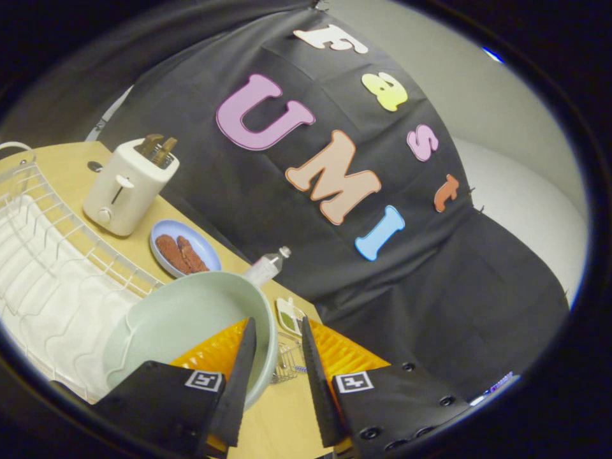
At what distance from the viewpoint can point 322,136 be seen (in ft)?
2.420

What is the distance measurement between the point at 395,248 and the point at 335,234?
39.8 cm

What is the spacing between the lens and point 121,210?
278 mm

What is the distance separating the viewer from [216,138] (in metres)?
0.621

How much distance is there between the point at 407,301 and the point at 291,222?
2.950ft

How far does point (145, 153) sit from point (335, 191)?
0.694 meters

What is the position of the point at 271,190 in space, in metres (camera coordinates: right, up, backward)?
(-0.127, 0.169, -0.759)

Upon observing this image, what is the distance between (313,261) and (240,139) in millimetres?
652

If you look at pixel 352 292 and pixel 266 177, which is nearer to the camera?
pixel 266 177

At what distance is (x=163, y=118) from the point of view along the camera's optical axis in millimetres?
519

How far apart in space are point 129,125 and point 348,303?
144.1cm

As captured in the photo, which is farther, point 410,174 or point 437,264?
point 437,264

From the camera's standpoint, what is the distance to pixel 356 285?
106.4cm

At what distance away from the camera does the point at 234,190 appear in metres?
0.716

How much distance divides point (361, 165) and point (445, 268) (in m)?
0.936

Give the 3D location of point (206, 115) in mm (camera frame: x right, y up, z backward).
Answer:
(-338, 470, -572)

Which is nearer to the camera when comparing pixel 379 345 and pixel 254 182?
pixel 254 182

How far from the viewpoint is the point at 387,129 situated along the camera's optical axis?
822mm

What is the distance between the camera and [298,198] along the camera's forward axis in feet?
2.634

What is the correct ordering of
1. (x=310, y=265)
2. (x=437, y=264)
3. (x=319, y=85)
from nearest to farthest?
(x=319, y=85) → (x=310, y=265) → (x=437, y=264)

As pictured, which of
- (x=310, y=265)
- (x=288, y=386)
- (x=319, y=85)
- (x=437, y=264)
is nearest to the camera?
(x=288, y=386)

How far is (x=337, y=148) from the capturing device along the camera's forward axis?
77.5 centimetres

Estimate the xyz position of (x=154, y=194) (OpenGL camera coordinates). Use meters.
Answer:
(-0.283, 0.080, -0.315)
